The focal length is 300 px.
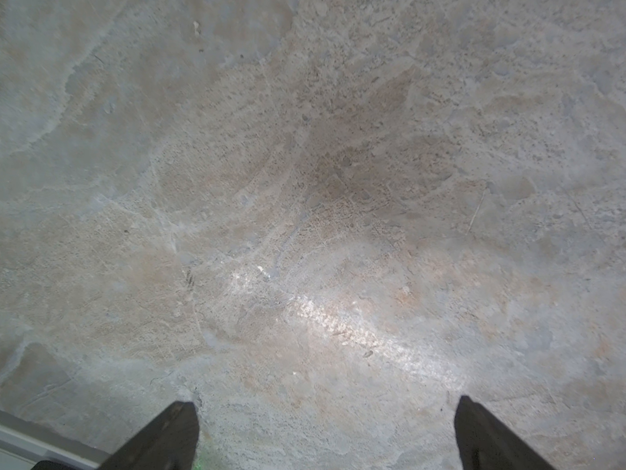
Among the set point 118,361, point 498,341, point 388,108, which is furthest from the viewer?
point 118,361

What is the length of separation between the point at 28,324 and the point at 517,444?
240 mm

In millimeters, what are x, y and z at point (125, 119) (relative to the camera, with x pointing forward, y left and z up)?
(149, 89, 51)

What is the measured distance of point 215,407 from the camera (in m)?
0.18

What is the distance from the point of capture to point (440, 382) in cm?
16.7

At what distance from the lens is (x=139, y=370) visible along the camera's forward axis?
0.595 feet

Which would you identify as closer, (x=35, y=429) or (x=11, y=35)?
(x=11, y=35)

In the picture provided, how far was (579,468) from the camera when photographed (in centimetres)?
17.2

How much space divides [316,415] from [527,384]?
4.89 inches

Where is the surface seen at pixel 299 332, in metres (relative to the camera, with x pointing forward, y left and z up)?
(0.167, 0.007, -0.052)

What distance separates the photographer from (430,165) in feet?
0.46

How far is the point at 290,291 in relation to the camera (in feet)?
0.53

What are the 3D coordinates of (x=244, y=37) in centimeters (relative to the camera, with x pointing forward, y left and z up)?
(13.6, 3.0, 8.2)

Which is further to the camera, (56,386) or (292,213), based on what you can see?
(56,386)

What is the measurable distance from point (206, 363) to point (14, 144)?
142 mm

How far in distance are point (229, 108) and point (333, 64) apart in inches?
2.04

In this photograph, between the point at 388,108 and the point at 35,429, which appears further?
the point at 35,429

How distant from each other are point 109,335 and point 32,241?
61 millimetres

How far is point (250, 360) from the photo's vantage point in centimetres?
17.4

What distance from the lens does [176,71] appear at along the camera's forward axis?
0.465ft

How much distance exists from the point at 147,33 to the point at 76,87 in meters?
0.04

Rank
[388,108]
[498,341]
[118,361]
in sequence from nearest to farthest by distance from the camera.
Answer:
1. [388,108]
2. [498,341]
3. [118,361]

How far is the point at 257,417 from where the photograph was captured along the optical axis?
0.599 feet
